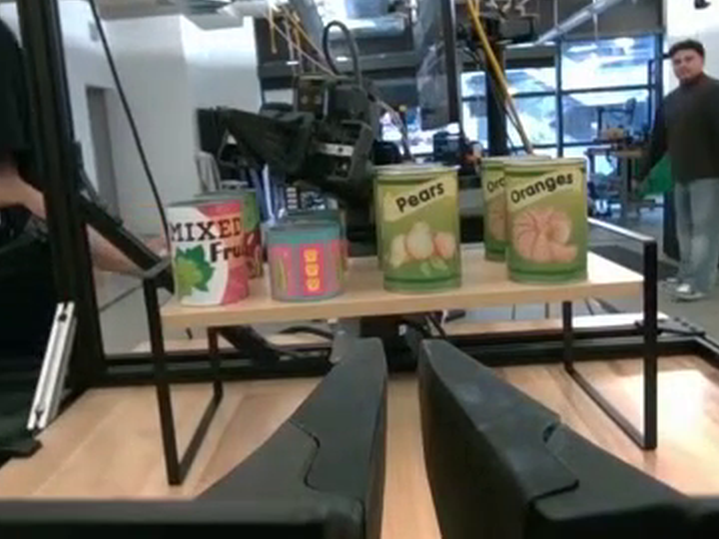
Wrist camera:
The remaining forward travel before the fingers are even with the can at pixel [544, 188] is 15.7 inches.
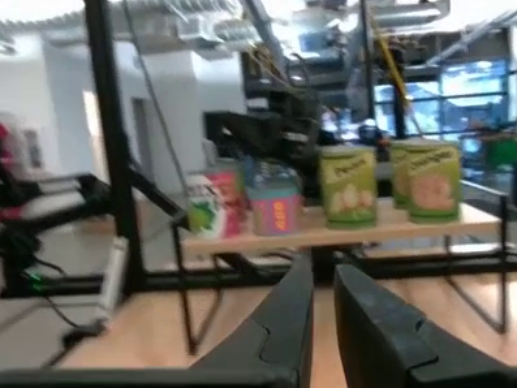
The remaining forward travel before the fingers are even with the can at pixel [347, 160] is 16.0 inches.
